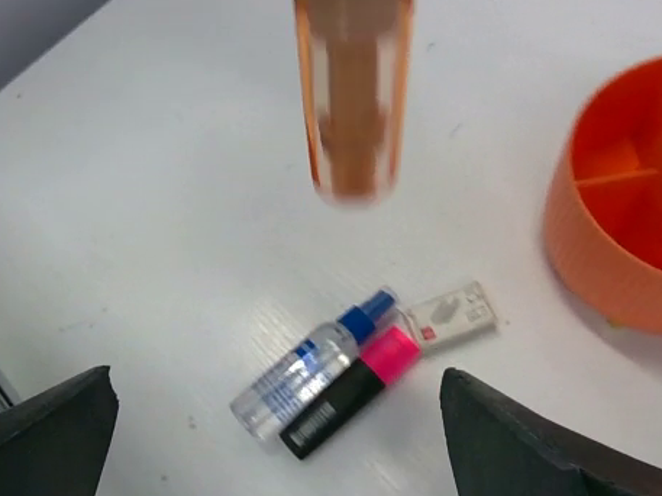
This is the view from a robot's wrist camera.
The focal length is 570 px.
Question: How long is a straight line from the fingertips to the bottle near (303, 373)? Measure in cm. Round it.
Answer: about 22cm

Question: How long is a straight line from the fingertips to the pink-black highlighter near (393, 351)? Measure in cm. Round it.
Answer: about 23cm

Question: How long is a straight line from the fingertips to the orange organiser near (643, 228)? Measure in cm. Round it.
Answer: about 27cm

